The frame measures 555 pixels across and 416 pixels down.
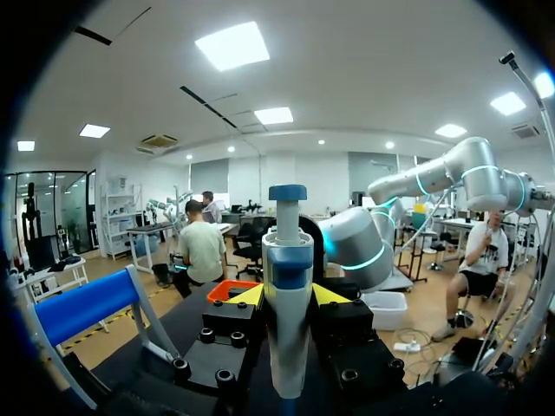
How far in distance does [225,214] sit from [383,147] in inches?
192.78

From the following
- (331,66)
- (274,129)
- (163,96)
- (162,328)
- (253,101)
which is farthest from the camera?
(274,129)

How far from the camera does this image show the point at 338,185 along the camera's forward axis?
522.5 centimetres

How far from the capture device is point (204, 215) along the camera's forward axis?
265.4cm

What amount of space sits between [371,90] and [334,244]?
8.628 feet

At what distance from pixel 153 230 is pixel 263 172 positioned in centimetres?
371.8

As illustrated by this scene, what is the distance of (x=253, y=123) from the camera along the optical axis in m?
3.228

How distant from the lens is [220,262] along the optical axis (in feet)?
5.758

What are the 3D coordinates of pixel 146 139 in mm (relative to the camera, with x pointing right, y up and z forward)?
(-2990, 1677, 2863)

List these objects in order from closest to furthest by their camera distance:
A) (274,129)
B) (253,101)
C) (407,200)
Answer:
(253,101)
(274,129)
(407,200)

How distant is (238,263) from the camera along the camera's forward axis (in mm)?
3158

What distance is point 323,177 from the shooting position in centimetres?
524.4

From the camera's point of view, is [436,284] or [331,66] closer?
[331,66]

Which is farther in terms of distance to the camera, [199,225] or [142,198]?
[142,198]

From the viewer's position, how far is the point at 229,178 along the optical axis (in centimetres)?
559.0

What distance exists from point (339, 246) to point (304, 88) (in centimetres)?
250.3

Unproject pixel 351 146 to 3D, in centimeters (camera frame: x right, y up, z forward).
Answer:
(178.0, 191.8, 450.9)

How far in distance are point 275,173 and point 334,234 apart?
5.107 metres

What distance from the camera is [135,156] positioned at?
11.727ft

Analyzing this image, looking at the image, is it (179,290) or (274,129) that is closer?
(179,290)

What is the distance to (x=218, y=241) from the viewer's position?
173.9cm

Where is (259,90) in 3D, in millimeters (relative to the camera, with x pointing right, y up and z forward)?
(-356, 1721, 2063)

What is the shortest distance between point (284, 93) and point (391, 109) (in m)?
1.806
